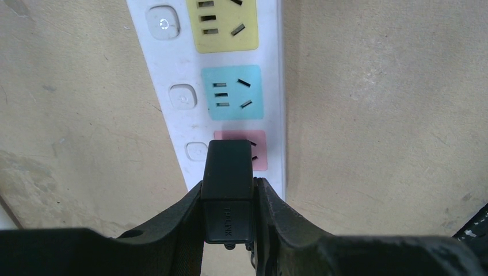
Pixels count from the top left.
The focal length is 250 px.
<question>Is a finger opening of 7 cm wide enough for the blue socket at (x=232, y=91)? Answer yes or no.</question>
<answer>yes</answer>
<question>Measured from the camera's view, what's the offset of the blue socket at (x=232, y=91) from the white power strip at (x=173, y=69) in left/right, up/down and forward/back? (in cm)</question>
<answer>3.3 cm to the right, 1.2 cm down and 0.3 cm forward</answer>
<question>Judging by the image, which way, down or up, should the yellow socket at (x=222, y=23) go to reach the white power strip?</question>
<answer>down</answer>
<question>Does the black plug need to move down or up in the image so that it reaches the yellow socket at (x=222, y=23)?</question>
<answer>up</answer>
